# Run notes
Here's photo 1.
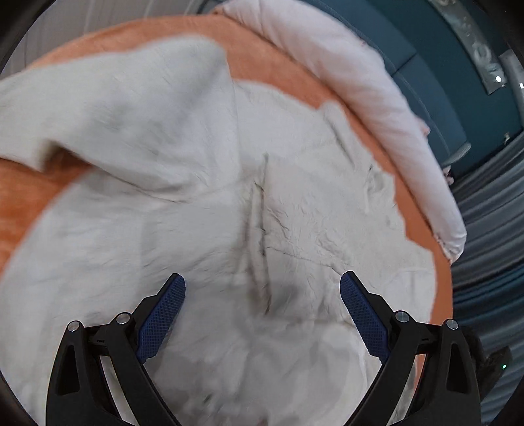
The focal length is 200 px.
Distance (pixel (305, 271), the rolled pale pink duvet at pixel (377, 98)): 0.72 metres
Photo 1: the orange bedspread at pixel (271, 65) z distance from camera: 0.41 metres
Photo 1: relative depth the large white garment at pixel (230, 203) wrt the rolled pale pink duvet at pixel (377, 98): -0.37 metres
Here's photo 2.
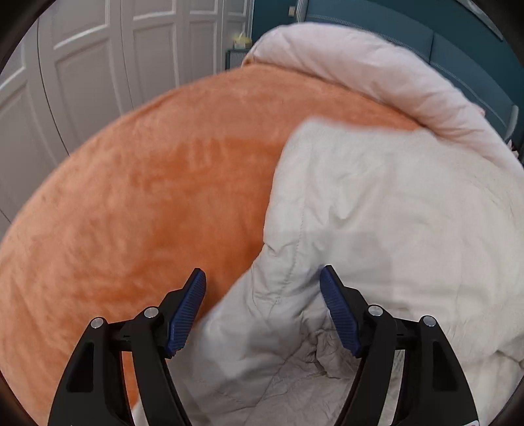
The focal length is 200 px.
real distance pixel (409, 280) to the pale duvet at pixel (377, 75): 0.68 metres
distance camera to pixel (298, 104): 0.33 metres
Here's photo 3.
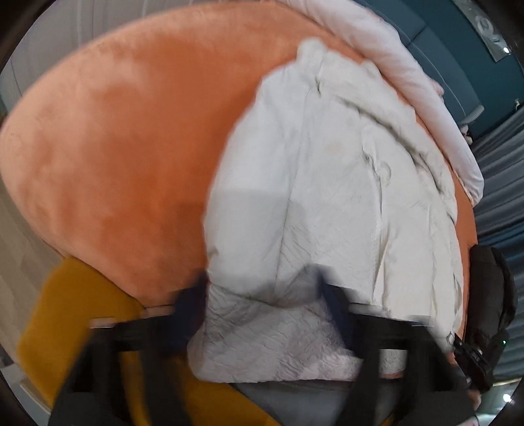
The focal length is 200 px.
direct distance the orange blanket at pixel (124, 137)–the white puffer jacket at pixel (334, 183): 0.18 metres
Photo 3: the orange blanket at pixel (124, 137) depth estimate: 0.13 metres
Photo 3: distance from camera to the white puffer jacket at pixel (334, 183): 0.15 metres
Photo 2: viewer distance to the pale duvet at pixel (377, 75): 0.46 metres
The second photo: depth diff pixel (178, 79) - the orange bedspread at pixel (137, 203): 0.76 metres
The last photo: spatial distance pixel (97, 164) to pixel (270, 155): 0.14 metres
